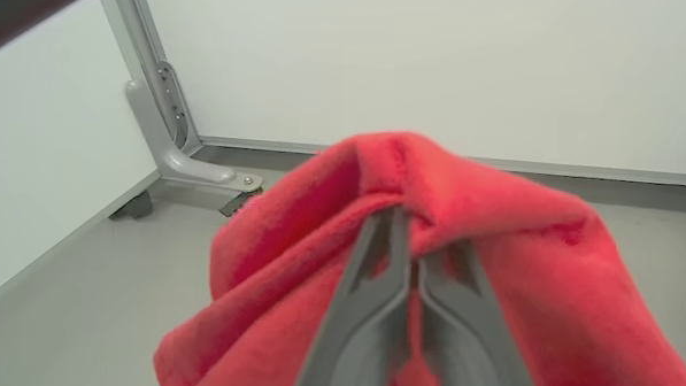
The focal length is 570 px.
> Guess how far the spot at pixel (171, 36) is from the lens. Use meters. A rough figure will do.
About 1.03 m
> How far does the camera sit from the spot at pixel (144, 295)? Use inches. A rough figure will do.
About 36 in
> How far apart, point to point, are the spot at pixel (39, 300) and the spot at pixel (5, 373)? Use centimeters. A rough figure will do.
About 15 cm
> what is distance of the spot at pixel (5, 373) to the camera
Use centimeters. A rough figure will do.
About 83 cm
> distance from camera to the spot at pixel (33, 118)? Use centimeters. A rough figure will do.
About 84 cm
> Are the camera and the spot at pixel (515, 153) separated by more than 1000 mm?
Nope
